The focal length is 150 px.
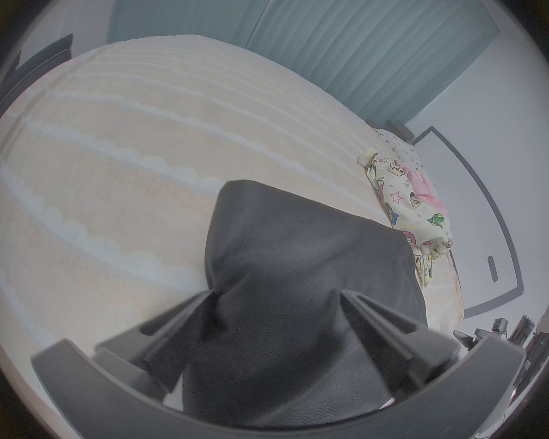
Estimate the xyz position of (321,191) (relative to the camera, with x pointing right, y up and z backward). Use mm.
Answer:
(60, 35, -189)

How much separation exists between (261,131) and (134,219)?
0.182m

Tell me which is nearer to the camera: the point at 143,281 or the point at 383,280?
the point at 143,281

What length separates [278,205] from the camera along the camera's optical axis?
12.7cm

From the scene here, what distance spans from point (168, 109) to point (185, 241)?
167mm

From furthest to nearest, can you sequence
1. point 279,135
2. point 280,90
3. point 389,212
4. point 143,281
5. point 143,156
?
point 280,90 → point 389,212 → point 279,135 → point 143,156 → point 143,281

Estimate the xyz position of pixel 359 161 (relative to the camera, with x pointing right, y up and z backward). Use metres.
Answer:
(0.206, 0.140, -0.330)

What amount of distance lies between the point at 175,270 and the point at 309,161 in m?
0.206

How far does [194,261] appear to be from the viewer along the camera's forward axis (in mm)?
89

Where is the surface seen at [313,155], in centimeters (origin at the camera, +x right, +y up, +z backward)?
(6.2, 10.1, -22.8)

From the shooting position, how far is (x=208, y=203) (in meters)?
0.113

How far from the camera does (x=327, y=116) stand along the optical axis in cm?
41.8

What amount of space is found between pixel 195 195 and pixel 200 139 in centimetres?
7.1

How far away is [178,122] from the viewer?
13.4 cm

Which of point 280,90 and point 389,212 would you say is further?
point 280,90

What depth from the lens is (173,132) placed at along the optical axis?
4.95 inches

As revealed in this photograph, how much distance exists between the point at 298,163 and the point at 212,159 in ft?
0.367

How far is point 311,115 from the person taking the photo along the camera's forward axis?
33.9 cm

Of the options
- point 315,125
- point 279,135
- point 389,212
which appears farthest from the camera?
point 315,125

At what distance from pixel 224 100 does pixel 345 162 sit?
24.7cm

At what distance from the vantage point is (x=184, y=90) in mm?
164

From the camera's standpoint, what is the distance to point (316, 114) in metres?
0.367

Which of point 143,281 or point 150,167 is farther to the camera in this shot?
point 150,167
